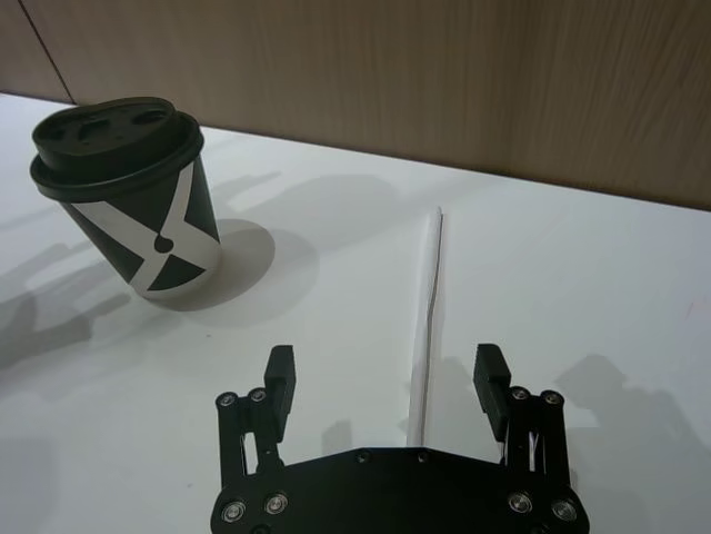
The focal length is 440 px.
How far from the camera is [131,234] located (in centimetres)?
23.8

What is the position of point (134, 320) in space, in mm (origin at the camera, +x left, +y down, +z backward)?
(138, 34, -273)

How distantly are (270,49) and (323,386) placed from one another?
29.4cm

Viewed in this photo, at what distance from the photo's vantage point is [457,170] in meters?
0.373

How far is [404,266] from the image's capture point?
0.291 m

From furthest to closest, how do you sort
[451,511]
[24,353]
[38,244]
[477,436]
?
[38,244] > [24,353] > [477,436] > [451,511]

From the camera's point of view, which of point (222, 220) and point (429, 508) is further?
point (222, 220)

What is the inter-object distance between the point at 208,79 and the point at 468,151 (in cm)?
26.3

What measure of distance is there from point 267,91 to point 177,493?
34.2 cm

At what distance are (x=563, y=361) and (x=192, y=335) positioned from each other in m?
0.208

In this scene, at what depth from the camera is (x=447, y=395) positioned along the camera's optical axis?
0.217 metres

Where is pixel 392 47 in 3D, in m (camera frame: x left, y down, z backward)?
(-0.027, -0.163, -0.325)

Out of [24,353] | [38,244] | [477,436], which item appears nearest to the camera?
[477,436]

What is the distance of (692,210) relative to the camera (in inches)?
12.02

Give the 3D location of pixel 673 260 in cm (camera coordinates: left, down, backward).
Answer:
(-20.1, -0.3, -27.5)

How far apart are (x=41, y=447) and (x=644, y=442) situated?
28.3cm

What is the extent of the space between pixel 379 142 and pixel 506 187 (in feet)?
0.389

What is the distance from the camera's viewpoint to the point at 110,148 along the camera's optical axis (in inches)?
8.23

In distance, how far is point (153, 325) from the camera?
269 millimetres

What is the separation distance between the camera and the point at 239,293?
285mm

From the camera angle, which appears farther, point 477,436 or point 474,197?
point 474,197

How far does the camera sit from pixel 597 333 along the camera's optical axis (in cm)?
23.9
